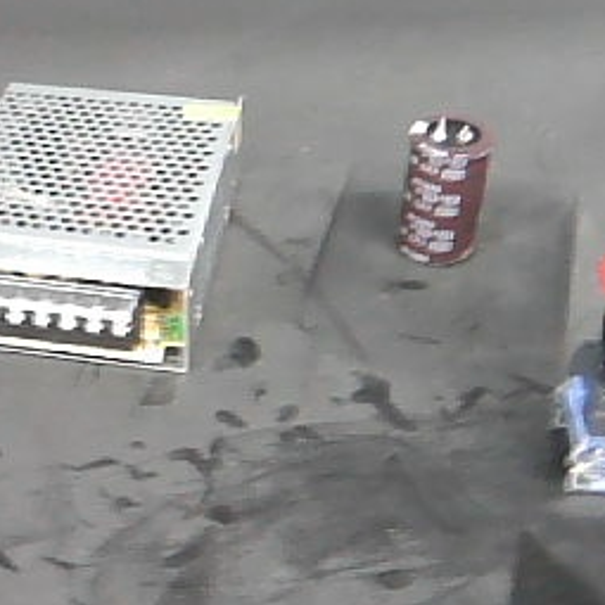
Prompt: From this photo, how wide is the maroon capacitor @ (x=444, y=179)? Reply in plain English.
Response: About 29 mm, judging by the image.

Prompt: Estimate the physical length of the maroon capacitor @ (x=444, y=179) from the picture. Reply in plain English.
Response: I make the maroon capacitor @ (x=444, y=179) about 57 mm.

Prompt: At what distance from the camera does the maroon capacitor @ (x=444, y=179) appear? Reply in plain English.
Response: The camera is 431 mm from the maroon capacitor @ (x=444, y=179).

